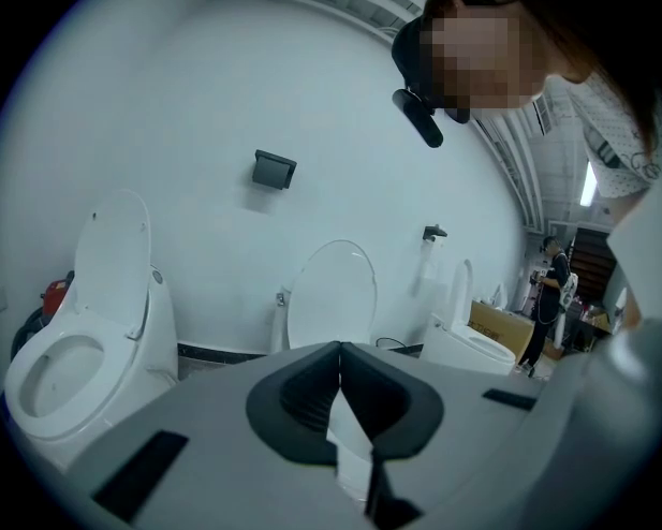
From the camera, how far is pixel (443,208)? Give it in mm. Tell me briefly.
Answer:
The camera sees pixel (443,208) at a depth of 1105 millimeters.
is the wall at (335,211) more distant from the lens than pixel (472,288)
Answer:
no
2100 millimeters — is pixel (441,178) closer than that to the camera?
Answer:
yes
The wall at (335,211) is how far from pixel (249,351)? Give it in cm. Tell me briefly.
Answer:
distance from pixel (249,351) to the wall at (335,211) is roughly 92.2 centimeters
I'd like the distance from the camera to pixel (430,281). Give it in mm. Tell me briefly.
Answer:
Pixel (430,281) sits 1219 millimeters from the camera.
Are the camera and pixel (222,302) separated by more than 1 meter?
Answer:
no
